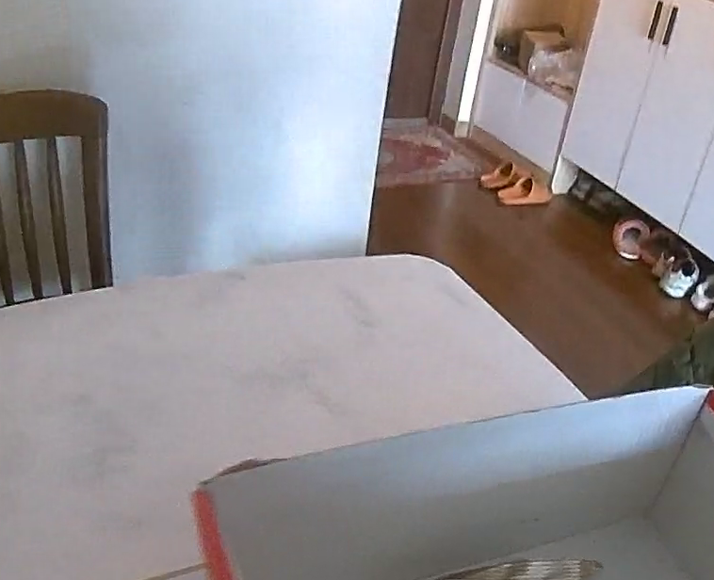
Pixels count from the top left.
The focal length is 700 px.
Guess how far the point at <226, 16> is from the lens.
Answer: 114.6 cm
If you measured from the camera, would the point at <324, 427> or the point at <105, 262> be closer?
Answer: the point at <324, 427>
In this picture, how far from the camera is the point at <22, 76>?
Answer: 104.4 cm
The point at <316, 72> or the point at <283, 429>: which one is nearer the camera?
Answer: the point at <283, 429>
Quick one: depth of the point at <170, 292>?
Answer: 57.7 cm
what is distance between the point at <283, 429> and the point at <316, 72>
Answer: 96.5 cm
